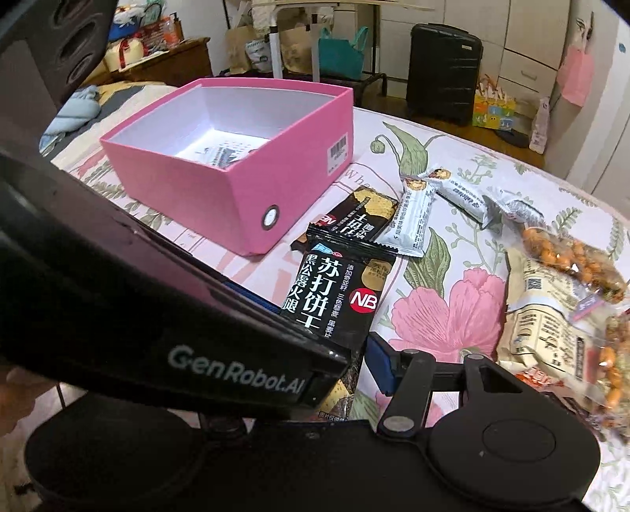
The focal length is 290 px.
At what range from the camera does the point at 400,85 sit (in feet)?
4.658

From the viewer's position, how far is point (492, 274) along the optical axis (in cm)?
26.1

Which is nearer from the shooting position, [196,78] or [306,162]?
[306,162]

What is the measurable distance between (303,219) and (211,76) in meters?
1.326

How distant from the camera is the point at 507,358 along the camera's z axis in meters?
0.188

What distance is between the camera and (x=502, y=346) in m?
0.196

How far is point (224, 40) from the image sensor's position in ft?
4.669

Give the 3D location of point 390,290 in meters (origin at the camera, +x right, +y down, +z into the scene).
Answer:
(0.074, 0.015, 0.263)

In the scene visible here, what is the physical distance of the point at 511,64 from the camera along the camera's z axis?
100.3cm

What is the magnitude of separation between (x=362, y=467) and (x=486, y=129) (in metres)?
1.816

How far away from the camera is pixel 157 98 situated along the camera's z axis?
70.4 cm

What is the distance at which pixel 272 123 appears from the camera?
16.05 inches

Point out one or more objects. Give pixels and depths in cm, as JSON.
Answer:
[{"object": "suitcase", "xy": [441, 75], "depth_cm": 111.9}]

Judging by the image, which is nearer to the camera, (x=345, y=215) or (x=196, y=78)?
(x=345, y=215)

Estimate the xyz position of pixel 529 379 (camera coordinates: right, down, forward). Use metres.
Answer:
(0.177, 0.085, 0.178)

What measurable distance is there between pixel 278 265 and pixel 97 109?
39.25 inches

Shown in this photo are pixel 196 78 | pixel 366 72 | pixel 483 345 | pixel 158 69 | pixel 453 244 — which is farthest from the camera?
pixel 366 72

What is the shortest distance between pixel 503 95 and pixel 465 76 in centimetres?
31.1
